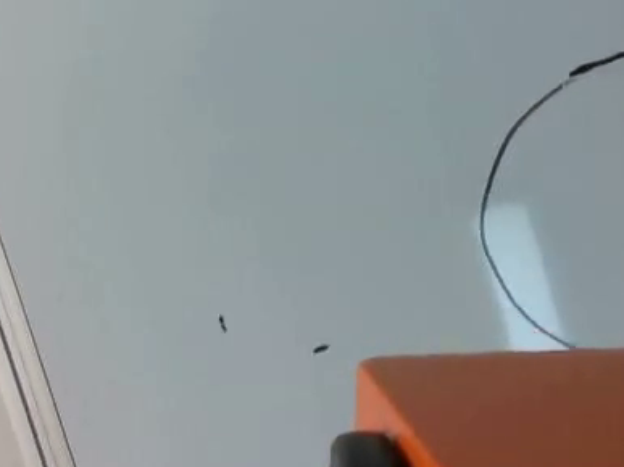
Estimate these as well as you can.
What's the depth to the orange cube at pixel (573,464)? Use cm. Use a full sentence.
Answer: The orange cube at pixel (573,464) has a depth from the camera of 10.5 cm.
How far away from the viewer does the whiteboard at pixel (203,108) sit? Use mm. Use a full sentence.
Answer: In this image, the depth of the whiteboard at pixel (203,108) is roughly 376 mm.
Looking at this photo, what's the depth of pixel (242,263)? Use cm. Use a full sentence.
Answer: The z-distance from the camera to pixel (242,263) is 37.2 cm.
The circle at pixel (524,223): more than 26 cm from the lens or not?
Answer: yes
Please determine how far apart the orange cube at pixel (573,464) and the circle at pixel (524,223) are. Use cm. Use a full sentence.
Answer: From the orange cube at pixel (573,464) to the circle at pixel (524,223) it is 28.8 cm.
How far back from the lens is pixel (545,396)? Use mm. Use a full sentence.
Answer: Pixel (545,396) lies at roughly 128 mm from the camera.
